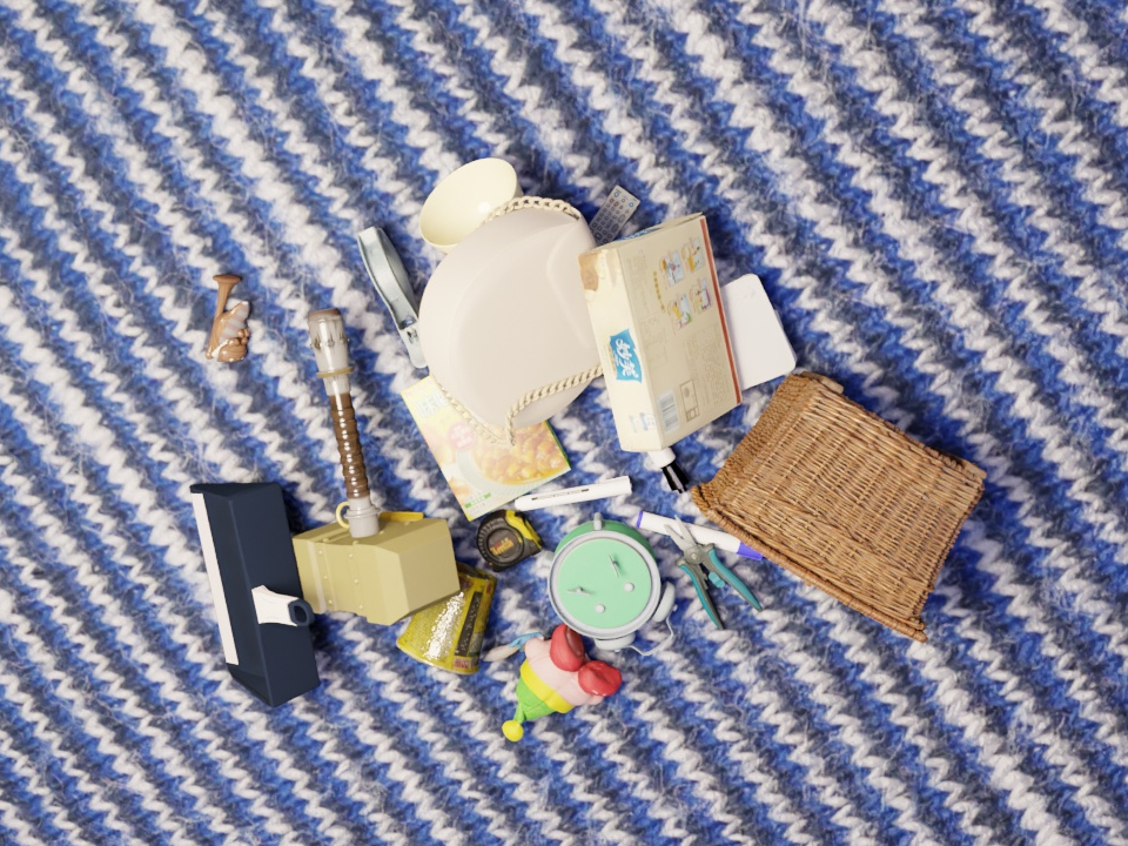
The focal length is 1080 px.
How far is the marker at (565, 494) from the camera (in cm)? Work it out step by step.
Opposite edges: (513, 503), (631, 484)
Real size across the view ≈ 13.5 cm
Apparent size = √((631 − 513)² + (503 − 484)²) = 120 px
Depth = focal length × real size / apparent size = 1080 × 13.5 / 120 = 121.5 cm
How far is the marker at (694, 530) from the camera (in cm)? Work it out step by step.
Opposite edges: (636, 518), (760, 553)
Real size across the view ≈ 14.4 cm
Apparent size = √((760 − 636)² + (553 − 518)²) = 129 px
Depth = focal length × real size / apparent size = 1080 × 14.4 / 129 = 120.6 cm
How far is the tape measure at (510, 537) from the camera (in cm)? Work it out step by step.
Opposite edges: (478, 550), (530, 524)
Real size across the view ≈ 6.6 cm
Apparent size = √((530 − 478)² + (550 − 524)²) = 58 px
Depth = focal length × real size / apparent size = 1080 × 6.6 / 58 = 122.9 cm
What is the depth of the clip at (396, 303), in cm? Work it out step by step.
Opposite edges: (360, 231), (426, 365)
Real size across the view ≈ 16.5 cm
Apparent size = √((426 − 360)² + (365 − 231)²) = 149 px
Depth = focal length × real size / apparent size = 1080 × 16.5 / 149 = 119.6 cm
